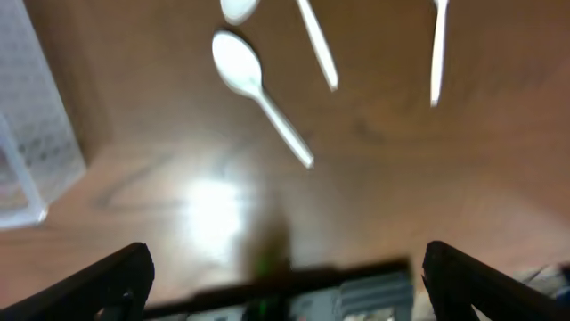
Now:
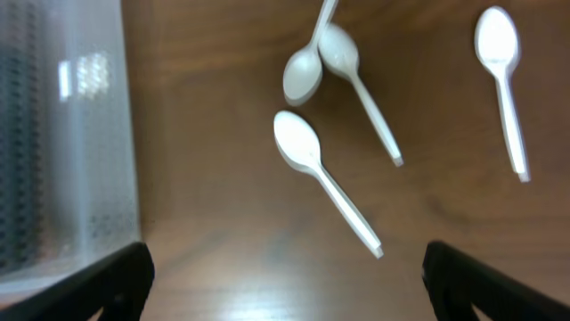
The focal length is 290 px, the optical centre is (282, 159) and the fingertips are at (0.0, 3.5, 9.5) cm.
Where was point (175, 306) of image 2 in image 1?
[131, 218]
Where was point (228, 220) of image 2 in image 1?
[172, 141]
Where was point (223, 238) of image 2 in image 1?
[170, 158]
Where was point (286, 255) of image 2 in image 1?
[231, 169]
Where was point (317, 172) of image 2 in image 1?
[258, 97]
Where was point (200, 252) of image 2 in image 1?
[148, 172]
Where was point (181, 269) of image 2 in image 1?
[131, 187]
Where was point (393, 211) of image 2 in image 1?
[326, 131]
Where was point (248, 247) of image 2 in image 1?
[195, 164]
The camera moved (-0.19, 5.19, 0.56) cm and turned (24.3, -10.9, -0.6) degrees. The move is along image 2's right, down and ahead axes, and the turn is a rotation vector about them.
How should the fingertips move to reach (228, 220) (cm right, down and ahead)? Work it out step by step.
In image 1: (172, 141)
Lens distortion: small
Corrected for the turn = (172, 141) rotated by (-24.3, 10.9, 0.6) degrees = (227, 266)
Disparity in y = 266 - 220 = 46 px
Pixels from centre = 266 - 159 = 107 px
Depth = (focal length · move down - pixels from centre · move ahead) / disparity = (290 · 5.19 - 107 · 0.56) / 46 = (1505.1 - 59.92) / 46 = 1445.18 / 46 = 31.4 cm
Right of the camera = (x - centre x) · depth / focal length = (228 - 282) · 31.4 / 290 = -5.8 cm
Down from the camera = (y - centre y) · depth / focal length = (220 - 159) · 31.4 / 290 = 6.6 cm
From the fingertips = (right, down, depth) - fingertips = (-5.8, 6.6, 31.4) - (0.0, 3.5, 9.5) = (-5.8, 3.1, 21.9) cm
If I closed now, would that point be between the fingertips? no
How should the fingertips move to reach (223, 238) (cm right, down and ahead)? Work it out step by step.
In image 1: (170, 158)
Lens distortion: small
Corrected for the turn = (170, 158) rotated by (-24.3, 10.9, 0.6) degrees = (223, 284)
Disparity in y = 284 - 238 = 46 px
Pixels from centre = 284 - 159 = 125 px
Depth = (focal length · move down - pixels from centre · move ahead) / disparity = (290 · 5.19 - 125 · 0.56) / 46 = (1505.1 - 70) / 46 = 1435.1 / 46 = 31.2 cm
Right of the camera = (x - centre x) · depth / focal length = (223 - 282) · 31.2 / 290 = -6.3 cm
Down from the camera = (y - centre y) · depth / focal length = (238 - 159) · 31.2 / 290 = 8.5 cm
From the fingertips = (right, down, depth) - fingertips = (-6.3, 8.5, 31.2) - (0.0, 3.5, 9.5) = (-6.3, 5.0, 21.7) cm
If I closed now, would that point be between the fingertips? no
